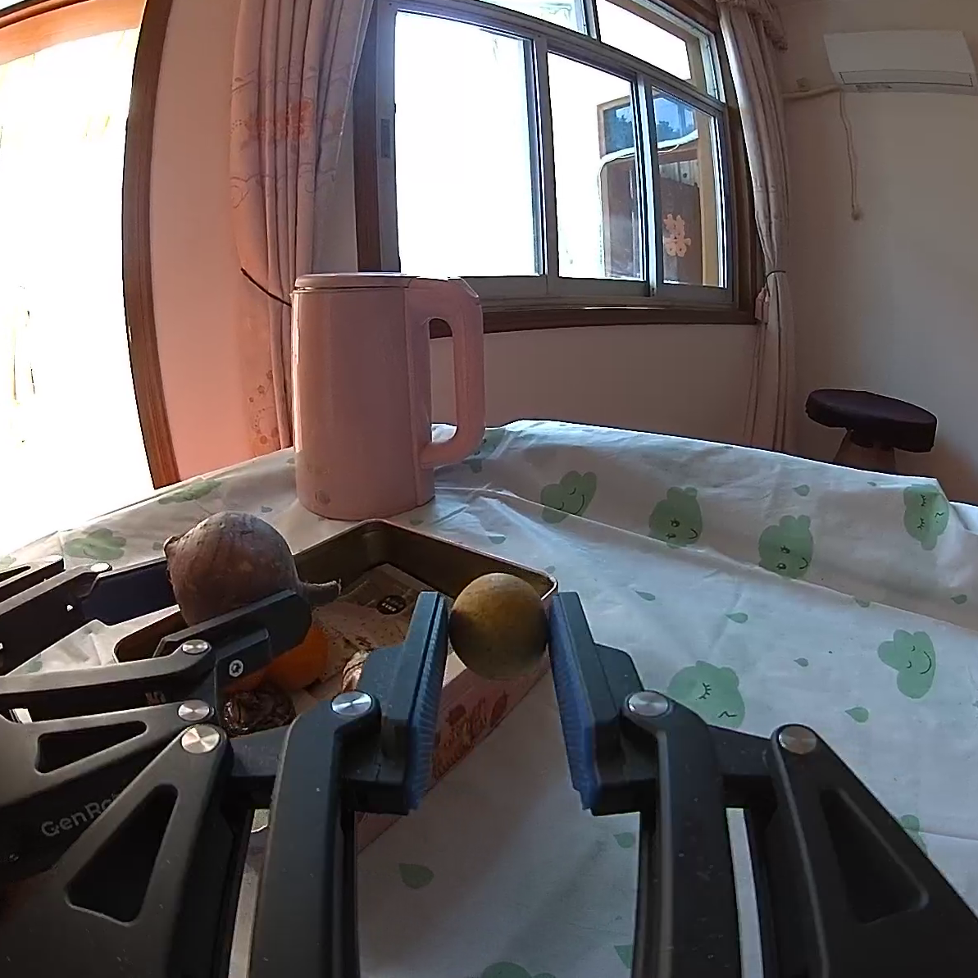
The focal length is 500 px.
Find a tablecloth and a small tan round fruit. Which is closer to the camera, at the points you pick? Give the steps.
Tablecloth: pixel (857, 651), depth ≈ 23.2 cm
Small tan round fruit: pixel (498, 626), depth ≈ 11.5 cm
Comparison: 11.5 < 23.2
Answer: small tan round fruit
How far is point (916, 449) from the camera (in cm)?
143.2
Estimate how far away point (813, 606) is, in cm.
28.0
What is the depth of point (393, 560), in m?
0.344
